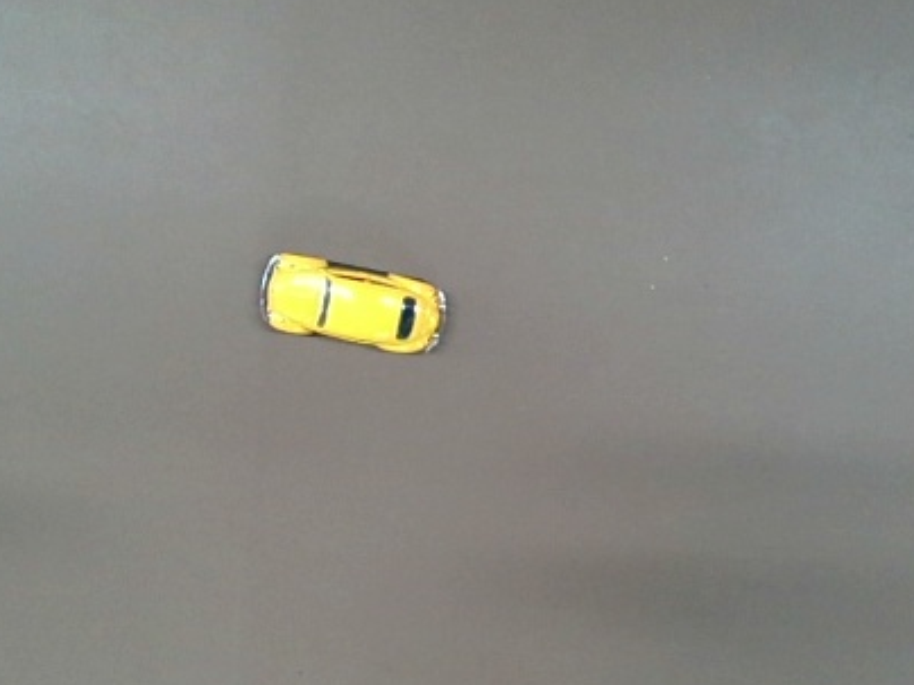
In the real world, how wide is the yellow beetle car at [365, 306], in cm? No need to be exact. about 4 centimetres
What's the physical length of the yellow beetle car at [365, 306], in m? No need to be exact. about 0.11 metres
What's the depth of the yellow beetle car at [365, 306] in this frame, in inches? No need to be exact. about 20 inches
